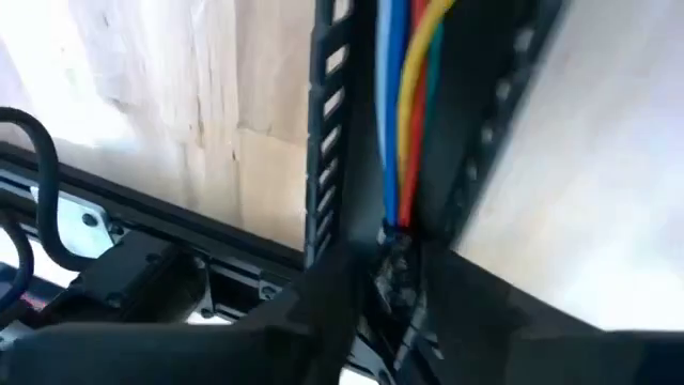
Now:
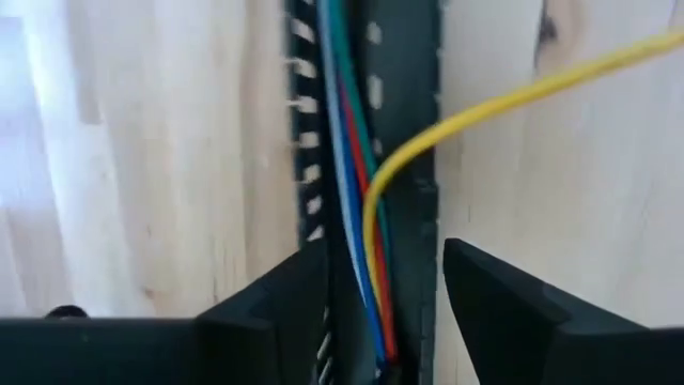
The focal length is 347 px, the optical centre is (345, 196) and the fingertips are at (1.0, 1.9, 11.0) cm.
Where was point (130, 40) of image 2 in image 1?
out of view
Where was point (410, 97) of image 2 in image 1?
out of view
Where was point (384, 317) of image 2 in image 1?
[404, 186]
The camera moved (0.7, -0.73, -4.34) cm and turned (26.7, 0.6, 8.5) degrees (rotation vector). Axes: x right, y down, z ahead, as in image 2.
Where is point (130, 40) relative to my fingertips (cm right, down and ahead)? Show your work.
Match in image 1: out of view, so can't triangulate
Depth by eye ~ 17.5 cm
Right of the camera ~ -11.0 cm
Down from the camera ~ -8.0 cm
From the fingertips = (right, down, depth) - fingertips = (-11.0, -8.0, 17.5) - (1.0, 1.9, 11.0) = (-12.0, -9.9, 6.5) cm
Between the fingers? no
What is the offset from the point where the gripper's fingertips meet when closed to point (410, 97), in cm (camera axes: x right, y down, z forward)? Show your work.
Match in image 1: out of view, so can't triangulate
Depth by eye ~ 14.5 cm
Right of the camera = (x - centre x) * depth / focal length = (410 - 345) * 14.5 / 347 = 2.7 cm
Down from the camera = (y - centre y) * depth / focal length = (97 - 196) * 14.5 / 347 = -4.1 cm
From the fingertips = (right, down, depth) - fingertips = (2.7, -4.1, 14.5) - (1.0, 1.9, 11.0) = (1.7, -6.0, 3.5) cm
Between the fingers? no
